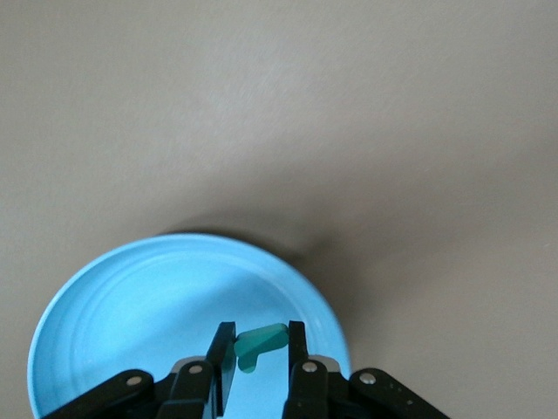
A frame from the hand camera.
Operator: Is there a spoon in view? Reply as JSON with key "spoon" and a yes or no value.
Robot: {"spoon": "no"}
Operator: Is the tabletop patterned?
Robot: No, the tabletop is plain, with no bold pattern on it.
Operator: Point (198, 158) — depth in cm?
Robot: 21.0 cm
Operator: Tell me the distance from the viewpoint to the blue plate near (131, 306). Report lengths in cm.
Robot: 21.9 cm
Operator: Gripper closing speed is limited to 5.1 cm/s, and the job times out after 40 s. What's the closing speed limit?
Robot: The gripper closing speed is limited to 5.1 cm/s.
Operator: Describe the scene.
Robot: A black two-fingered gripper holds a small teal piece above a round blue plate. The plate sits on a plain greyish-beige surface, with a soft shadow beside it.
